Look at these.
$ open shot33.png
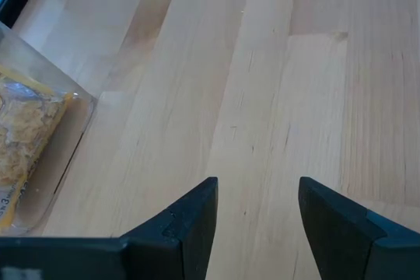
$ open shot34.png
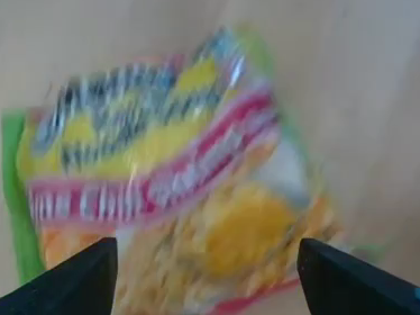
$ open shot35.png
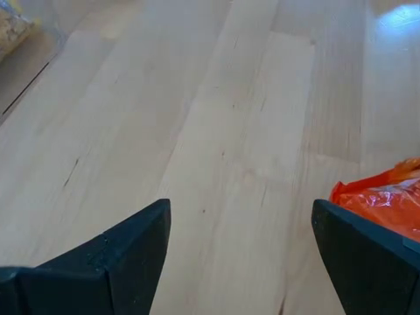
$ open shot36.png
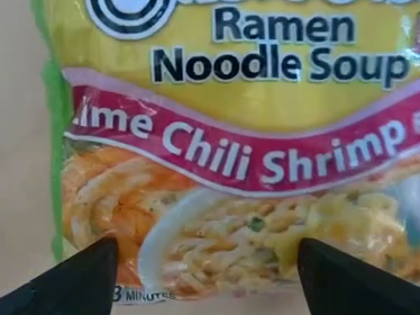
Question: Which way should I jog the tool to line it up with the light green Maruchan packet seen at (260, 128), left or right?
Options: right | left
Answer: right

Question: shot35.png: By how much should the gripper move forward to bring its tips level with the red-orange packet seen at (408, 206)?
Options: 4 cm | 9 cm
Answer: 4 cm

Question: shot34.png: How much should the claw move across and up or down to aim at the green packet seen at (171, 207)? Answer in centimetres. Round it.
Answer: Left by 1 cm; up by 0 cm.

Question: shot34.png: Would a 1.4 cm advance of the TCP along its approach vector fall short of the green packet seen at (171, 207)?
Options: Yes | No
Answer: Yes

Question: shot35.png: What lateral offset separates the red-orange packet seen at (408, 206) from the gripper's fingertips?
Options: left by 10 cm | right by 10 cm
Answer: right by 10 cm

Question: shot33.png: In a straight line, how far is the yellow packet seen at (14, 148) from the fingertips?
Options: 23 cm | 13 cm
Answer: 23 cm

